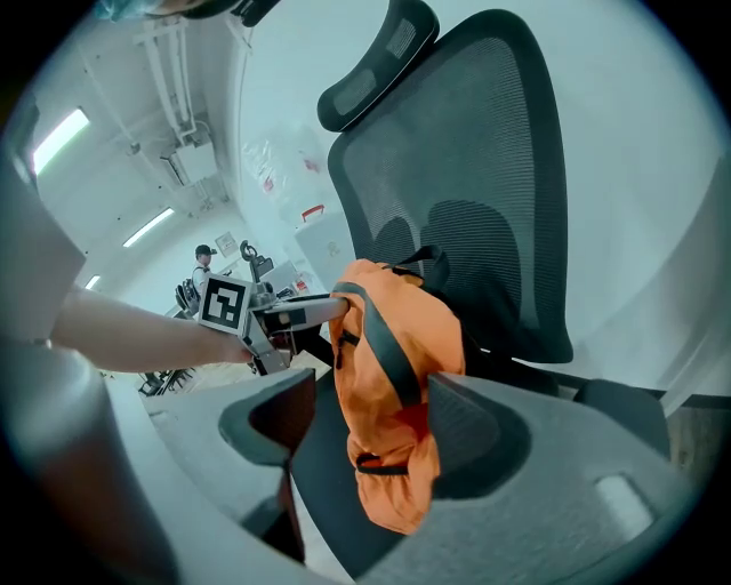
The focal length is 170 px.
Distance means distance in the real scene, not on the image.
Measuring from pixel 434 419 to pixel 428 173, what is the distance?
1.050 feet

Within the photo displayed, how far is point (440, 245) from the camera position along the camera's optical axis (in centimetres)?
27.4

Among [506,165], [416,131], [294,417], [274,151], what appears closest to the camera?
[294,417]

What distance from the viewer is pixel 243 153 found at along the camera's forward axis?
558mm

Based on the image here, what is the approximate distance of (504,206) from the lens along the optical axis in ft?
0.589

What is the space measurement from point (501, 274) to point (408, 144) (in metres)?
0.271

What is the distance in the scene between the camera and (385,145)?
0.295m

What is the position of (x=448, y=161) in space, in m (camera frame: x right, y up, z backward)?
(0.123, 0.194, -0.215)

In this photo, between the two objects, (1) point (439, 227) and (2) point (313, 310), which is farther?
(1) point (439, 227)

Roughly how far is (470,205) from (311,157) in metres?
0.752

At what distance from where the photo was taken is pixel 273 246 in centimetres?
267.0

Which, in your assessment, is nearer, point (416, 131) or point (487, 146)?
point (487, 146)

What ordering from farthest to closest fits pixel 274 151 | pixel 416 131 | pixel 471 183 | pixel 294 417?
pixel 274 151 > pixel 416 131 > pixel 471 183 > pixel 294 417

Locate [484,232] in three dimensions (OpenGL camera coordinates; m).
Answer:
(0.165, 0.079, -0.211)

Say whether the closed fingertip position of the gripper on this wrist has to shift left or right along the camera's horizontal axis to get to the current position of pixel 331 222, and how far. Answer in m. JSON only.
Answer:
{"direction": "left", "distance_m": 0.142}

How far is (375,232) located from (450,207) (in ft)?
0.624

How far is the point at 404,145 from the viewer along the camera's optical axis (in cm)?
26.0

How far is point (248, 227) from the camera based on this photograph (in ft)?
12.944

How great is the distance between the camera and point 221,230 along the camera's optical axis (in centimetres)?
365.6

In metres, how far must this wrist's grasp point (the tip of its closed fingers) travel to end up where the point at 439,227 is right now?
0.253

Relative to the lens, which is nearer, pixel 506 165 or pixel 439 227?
pixel 506 165

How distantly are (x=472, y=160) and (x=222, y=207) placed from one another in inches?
222.22

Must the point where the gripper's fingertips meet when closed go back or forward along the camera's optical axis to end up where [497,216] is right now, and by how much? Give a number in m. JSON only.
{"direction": "forward", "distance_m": 0.084}

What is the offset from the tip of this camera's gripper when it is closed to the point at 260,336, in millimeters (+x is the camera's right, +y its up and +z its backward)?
(-131, -9, -92)

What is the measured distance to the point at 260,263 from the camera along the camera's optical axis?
3.150 meters

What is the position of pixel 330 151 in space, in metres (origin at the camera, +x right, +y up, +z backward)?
(-0.109, 0.400, -0.421)

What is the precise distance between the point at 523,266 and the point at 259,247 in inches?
196.72
